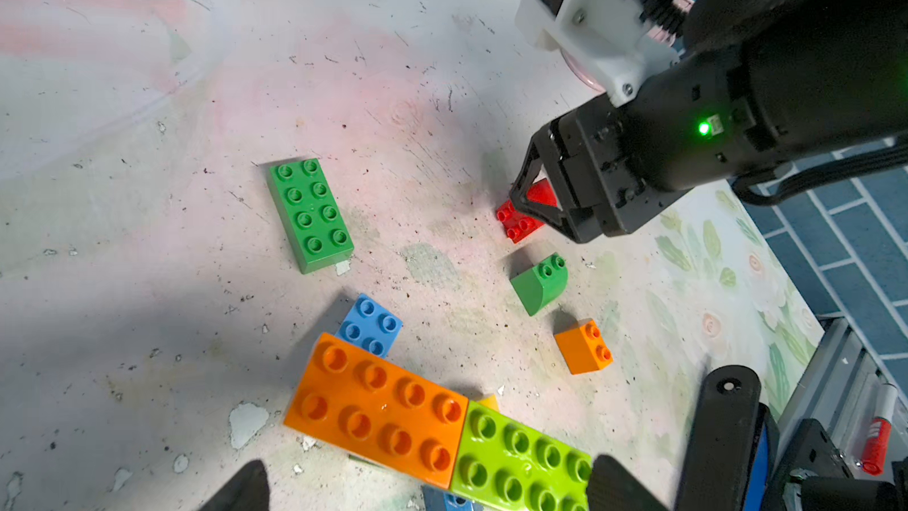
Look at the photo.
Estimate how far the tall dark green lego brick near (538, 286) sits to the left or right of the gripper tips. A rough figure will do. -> 8 cm to the right
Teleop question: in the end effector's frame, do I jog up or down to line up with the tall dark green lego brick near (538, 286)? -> down
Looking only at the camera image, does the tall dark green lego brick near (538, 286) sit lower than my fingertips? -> no
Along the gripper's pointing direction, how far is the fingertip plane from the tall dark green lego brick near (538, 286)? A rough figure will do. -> 18 cm
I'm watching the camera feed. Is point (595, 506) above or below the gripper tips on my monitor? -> below
